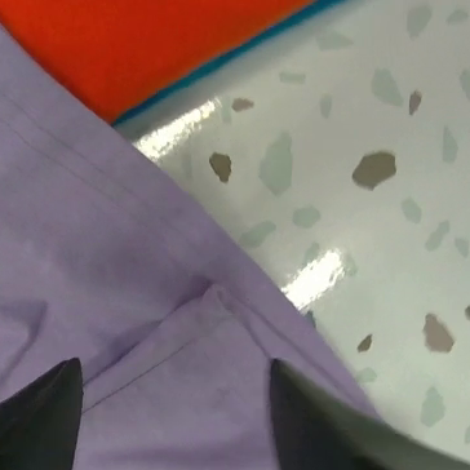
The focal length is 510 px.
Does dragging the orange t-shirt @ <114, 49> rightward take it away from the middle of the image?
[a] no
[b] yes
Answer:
[a]
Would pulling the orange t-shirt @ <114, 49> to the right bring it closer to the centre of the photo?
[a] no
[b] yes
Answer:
[b]
